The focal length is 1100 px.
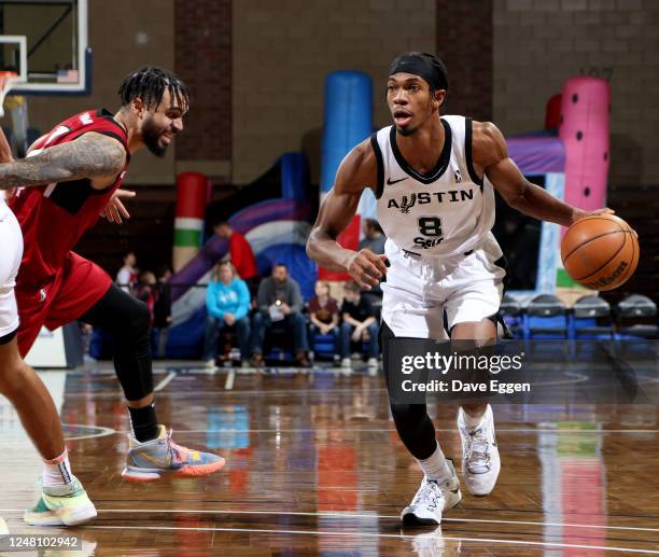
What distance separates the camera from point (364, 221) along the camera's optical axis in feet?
41.8

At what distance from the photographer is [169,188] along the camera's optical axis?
54.3 ft

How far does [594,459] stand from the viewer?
5.93 metres

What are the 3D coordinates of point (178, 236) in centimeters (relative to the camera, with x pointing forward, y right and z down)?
(1531, -210, -58)

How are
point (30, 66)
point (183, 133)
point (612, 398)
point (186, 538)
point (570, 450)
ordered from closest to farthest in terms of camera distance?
point (186, 538) < point (570, 450) < point (612, 398) < point (30, 66) < point (183, 133)

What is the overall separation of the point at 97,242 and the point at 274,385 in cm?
660

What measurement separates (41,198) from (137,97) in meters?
0.51

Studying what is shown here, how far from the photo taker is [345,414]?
8188mm

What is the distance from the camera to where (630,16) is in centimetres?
1689

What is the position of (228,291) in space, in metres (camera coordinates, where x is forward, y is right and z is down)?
(12.55, -1.14, 0.15)

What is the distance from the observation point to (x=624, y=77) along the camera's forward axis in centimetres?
1689

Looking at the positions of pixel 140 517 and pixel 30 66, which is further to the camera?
pixel 30 66

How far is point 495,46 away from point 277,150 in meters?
3.72

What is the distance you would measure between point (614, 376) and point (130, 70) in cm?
876

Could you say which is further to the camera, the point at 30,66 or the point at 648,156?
the point at 648,156

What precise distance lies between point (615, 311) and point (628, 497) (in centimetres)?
959

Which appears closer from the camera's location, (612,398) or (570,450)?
(570,450)

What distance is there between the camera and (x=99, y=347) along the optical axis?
14148 millimetres

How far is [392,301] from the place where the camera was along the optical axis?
4.45m

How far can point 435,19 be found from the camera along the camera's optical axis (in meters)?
16.9

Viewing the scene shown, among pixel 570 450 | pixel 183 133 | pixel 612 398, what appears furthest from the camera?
pixel 183 133

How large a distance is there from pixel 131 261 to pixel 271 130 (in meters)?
3.61

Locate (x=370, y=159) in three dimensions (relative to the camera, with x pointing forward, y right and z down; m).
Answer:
(4.30, 0.16, -0.46)
